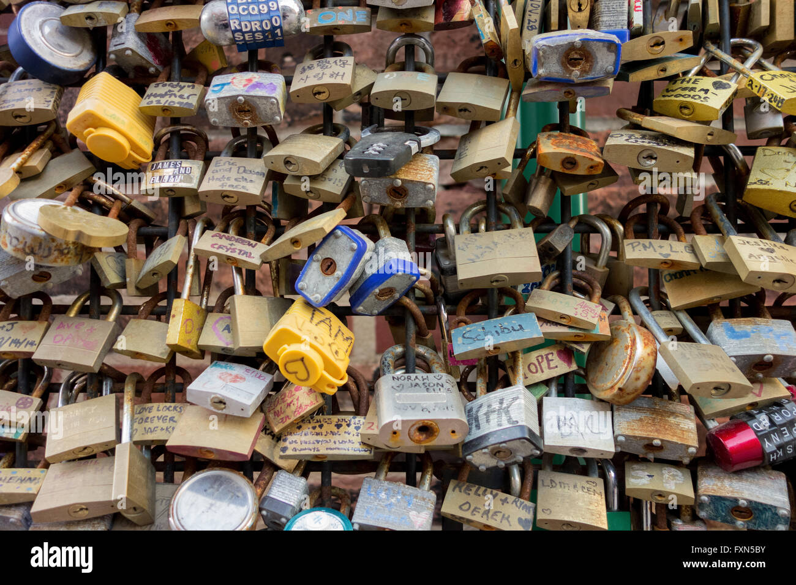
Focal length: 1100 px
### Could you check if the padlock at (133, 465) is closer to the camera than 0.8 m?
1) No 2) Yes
2

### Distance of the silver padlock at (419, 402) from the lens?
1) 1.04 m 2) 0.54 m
2

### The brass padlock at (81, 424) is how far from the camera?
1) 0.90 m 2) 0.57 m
2

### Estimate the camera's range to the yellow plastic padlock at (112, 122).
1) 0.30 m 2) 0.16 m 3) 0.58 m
3

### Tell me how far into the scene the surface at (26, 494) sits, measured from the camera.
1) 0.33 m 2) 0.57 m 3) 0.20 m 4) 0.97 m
2

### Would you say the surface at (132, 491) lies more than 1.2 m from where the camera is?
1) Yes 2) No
2

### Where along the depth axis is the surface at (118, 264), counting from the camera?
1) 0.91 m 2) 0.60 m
2

